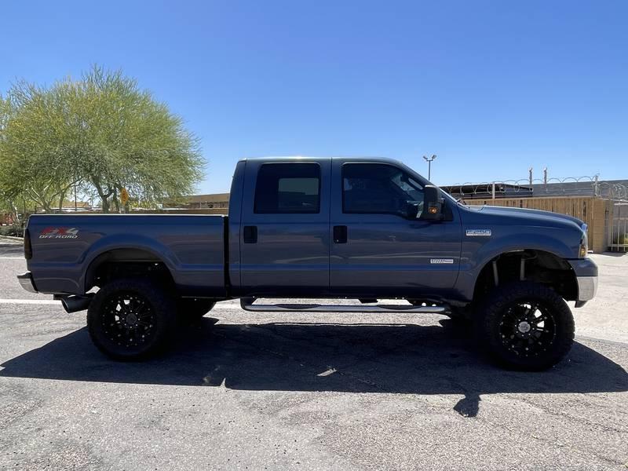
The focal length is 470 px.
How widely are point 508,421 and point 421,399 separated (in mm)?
719

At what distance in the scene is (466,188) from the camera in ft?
92.4

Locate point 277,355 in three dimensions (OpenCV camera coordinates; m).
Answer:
(-0.42, 1.37, 5.31)

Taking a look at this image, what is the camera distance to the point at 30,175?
73.6 feet

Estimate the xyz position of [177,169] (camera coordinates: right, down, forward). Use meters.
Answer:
(-7.49, -3.59, 25.47)

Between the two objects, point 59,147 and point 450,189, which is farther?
point 450,189

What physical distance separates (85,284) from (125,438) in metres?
2.33

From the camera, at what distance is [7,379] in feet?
14.9

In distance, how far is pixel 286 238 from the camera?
194 inches

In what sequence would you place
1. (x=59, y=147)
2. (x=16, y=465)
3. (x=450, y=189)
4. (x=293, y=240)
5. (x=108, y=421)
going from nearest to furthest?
(x=16, y=465)
(x=108, y=421)
(x=293, y=240)
(x=59, y=147)
(x=450, y=189)

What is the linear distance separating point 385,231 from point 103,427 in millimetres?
3084

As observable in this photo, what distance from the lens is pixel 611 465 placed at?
119 inches

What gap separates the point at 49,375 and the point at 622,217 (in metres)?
18.2

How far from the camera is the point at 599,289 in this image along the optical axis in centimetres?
937

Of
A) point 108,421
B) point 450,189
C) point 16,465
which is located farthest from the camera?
point 450,189

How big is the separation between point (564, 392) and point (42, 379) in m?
4.96

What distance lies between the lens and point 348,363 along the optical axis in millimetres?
5031

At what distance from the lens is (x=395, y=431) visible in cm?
349

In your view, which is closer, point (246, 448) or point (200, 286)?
point (246, 448)

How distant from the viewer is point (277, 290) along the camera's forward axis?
16.7 ft

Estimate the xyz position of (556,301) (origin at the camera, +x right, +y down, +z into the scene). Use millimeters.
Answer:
(2448, 663, 4707)

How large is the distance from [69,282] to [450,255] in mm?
4146

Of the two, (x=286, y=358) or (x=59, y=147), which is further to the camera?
(x=59, y=147)
